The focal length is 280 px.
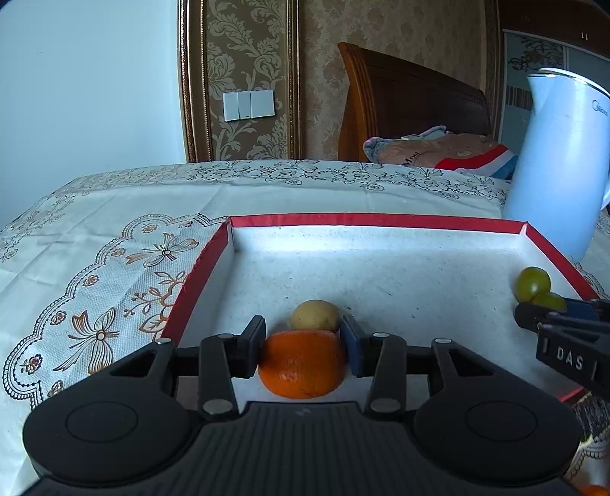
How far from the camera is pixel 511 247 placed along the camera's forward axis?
0.830ft

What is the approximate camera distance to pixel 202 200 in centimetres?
36.7

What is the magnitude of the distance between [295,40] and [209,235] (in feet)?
2.840

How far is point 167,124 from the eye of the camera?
70.4cm

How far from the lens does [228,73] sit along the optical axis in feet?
2.347

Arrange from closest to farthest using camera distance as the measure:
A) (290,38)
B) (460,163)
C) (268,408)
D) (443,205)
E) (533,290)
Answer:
(268,408) < (533,290) < (443,205) < (290,38) < (460,163)

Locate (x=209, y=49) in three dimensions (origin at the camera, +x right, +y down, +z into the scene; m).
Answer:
(-0.269, -0.591, 0.639)

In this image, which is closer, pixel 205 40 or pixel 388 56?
pixel 205 40

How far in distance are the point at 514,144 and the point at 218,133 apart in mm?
3480

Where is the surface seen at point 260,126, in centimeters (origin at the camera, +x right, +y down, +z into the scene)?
(-13.7, -41.6, 86.7)

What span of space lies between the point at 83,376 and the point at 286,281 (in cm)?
17.2

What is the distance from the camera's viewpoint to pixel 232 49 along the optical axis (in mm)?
681

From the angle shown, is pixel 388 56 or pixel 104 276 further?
pixel 388 56

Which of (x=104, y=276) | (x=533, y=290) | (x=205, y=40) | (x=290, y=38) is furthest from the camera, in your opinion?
(x=290, y=38)

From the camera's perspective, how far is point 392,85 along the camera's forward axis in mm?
1073

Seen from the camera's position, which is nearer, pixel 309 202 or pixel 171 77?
pixel 309 202

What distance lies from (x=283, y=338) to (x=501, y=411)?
0.095 m

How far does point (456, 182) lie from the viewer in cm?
45.9

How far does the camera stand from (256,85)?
790mm

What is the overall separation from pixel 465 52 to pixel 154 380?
2.518 meters

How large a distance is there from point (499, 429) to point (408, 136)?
1.372m

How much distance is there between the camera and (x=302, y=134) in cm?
103.8

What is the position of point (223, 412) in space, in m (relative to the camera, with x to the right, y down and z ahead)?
(-0.018, 0.037, 0.057)
